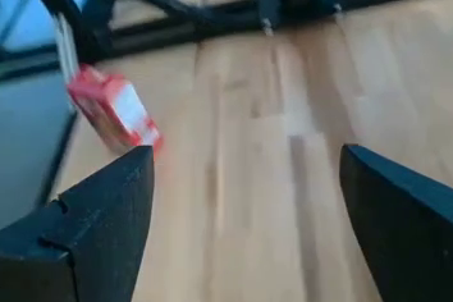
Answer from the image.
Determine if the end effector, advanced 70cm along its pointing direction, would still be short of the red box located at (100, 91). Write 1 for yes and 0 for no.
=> 0
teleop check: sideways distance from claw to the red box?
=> 13.8cm to the left
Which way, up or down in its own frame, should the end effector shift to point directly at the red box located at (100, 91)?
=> down
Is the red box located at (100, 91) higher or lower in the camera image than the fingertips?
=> higher
